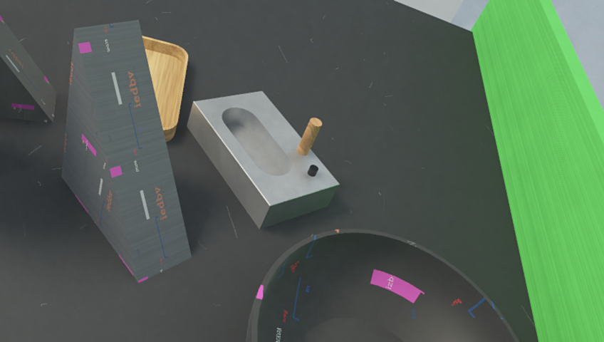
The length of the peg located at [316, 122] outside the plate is 0.036 m.
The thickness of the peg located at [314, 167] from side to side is 0.008 m.
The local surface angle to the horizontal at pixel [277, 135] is 0°.
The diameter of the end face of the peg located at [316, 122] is 0.011 m.
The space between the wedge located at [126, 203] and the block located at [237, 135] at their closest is 0.068 m.
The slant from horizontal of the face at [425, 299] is 50°.
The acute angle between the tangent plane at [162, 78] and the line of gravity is 90°.
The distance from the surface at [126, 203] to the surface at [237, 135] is 0.168 m.
